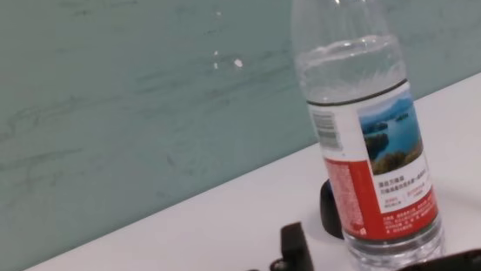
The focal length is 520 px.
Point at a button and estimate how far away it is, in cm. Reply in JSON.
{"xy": [328, 206], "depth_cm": 40.8}
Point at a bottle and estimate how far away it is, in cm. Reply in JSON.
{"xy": [366, 115], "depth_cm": 29.2}
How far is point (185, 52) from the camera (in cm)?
55.4
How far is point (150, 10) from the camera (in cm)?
53.3
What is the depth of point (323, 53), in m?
0.294
